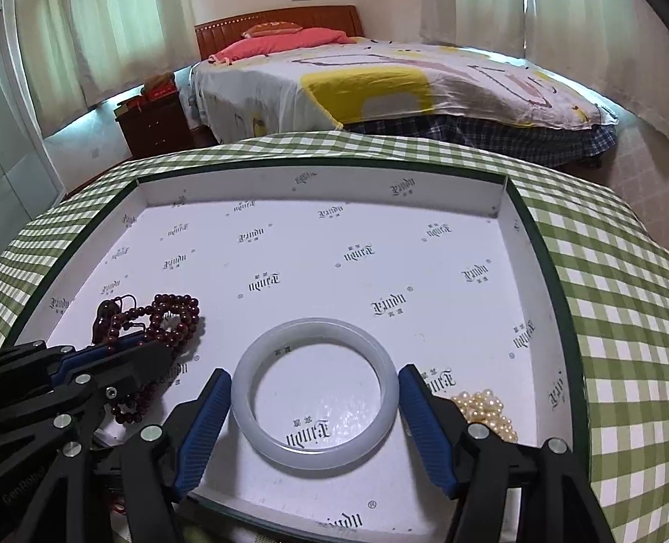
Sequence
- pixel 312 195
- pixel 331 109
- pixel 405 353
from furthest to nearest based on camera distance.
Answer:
1. pixel 331 109
2. pixel 312 195
3. pixel 405 353

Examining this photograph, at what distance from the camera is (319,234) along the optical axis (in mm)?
196

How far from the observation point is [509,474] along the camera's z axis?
5.6 cm

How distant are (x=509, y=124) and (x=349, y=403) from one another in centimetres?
68.6

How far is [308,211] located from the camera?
21.5cm

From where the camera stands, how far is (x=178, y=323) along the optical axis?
0.140 metres

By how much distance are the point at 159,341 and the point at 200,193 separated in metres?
0.160

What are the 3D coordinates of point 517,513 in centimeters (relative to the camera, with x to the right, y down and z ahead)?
(7.7, 9.3, 7.1)

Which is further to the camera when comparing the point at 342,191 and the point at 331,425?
the point at 342,191

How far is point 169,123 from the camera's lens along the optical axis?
1.605 m

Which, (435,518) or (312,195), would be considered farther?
(312,195)

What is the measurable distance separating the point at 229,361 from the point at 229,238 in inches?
3.92

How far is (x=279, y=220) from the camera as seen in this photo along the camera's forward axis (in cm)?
21.1

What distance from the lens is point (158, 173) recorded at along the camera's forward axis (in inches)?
9.28

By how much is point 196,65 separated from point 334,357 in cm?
231.3

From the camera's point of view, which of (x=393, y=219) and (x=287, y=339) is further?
(x=393, y=219)

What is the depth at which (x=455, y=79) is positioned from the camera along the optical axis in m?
0.425

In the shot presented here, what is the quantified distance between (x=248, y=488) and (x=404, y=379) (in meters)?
0.077

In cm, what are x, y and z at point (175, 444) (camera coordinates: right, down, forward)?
(-4.4, 4.8, 6.4)

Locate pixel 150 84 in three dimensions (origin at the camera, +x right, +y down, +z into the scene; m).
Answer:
(-1.205, -1.323, 1.436)

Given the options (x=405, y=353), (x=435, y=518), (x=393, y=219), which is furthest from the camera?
(x=393, y=219)

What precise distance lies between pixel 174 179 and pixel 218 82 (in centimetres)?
89.3

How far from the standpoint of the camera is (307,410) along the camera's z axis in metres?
0.115
